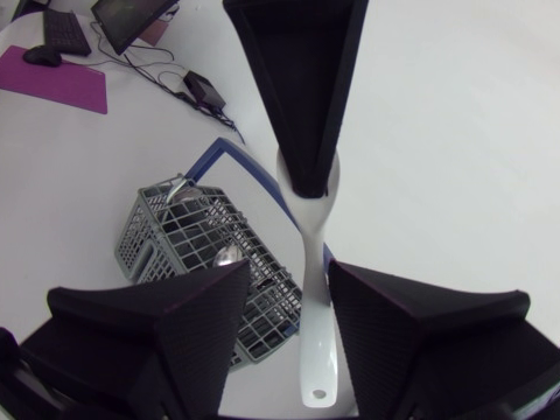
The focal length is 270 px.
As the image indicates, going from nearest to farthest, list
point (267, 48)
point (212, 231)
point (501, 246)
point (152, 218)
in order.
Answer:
point (267, 48)
point (152, 218)
point (212, 231)
point (501, 246)

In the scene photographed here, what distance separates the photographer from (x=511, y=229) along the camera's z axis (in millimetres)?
491

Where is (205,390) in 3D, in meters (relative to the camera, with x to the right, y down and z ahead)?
(-0.027, 0.064, 0.076)

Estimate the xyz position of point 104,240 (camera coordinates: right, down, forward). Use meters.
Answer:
(-0.246, 0.046, 0.311)

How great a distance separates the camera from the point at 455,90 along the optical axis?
58.4 cm

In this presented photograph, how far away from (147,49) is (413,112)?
122.4 centimetres

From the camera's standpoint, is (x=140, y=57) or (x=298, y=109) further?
(x=140, y=57)

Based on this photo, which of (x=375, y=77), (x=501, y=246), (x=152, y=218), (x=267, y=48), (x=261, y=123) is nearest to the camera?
(x=267, y=48)

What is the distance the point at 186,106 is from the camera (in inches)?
33.89

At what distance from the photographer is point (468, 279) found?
553 millimetres

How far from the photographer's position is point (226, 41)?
3.783ft

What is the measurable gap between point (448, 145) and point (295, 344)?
0.62 m

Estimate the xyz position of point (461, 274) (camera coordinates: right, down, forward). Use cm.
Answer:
(47.2, 17.8, 56.5)

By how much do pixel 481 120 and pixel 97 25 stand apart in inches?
61.95

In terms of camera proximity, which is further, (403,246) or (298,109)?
(403,246)

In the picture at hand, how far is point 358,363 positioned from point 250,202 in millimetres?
624

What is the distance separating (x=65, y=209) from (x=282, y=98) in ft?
1.19

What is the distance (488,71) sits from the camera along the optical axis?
51.8cm

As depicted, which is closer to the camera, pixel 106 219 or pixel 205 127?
pixel 106 219

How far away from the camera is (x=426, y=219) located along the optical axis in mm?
633

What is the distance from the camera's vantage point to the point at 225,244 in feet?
0.96

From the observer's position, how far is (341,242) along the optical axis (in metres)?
0.77

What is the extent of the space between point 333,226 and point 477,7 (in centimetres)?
93.5
